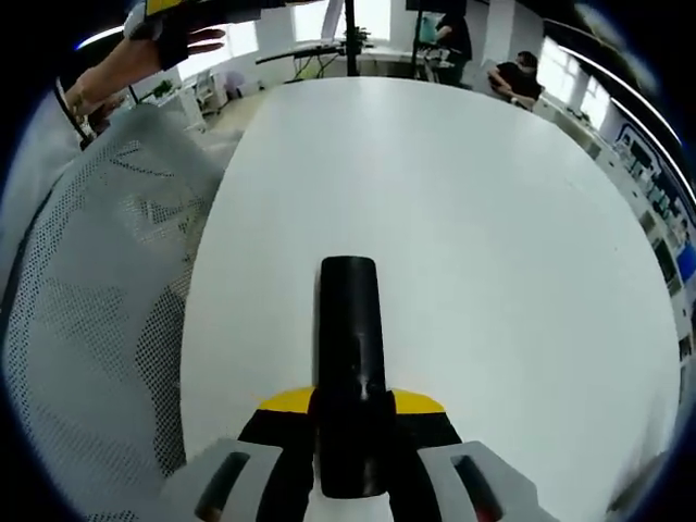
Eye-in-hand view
Can you estimate how far the remote seen at (350, 369) is from the desk seen at (489, 239)?
A. 12.4 inches B. 6.6 inches C. 3.5 inches
B
How far from the camera would you say the surface at (300, 215) is?
A. 11.6 inches B. 17.7 inches C. 5.0 inches D. 7.6 inches
D
what depth is the remote seen at (350, 369) at
A. 4.4 inches B. 2.4 inches C. 8.1 inches
A
What's the camera's distance to the desk seen at (489, 239)?
A. 7.1 inches B. 23.5 inches C. 12.9 inches D. 3.9 inches
A
distance camera the surface at (488, 251)
A. 11.9 inches B. 20.6 inches C. 3.9 inches D. 6.8 inches
D
What's the camera's distance to the surface at (236, 265)?
A. 11.3 inches B. 4.0 inches C. 6.7 inches
C
How far are the surface at (308, 258) and the surface at (235, 251) from each other?
A. 2.6 inches B. 1.3 inches
A
Camera-to-surface at (308, 258) range?
A. 10.5 inches B. 6.8 inches
B
